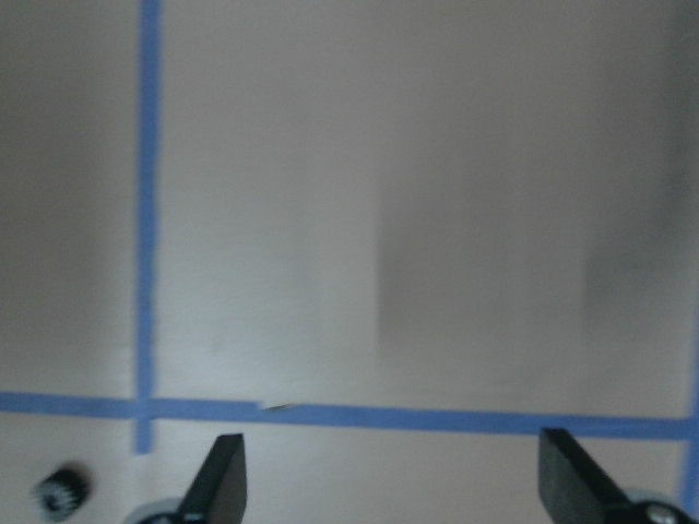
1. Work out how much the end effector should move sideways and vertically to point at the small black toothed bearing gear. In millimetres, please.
157 mm left; 67 mm down
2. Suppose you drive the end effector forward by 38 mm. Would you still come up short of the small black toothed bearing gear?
yes
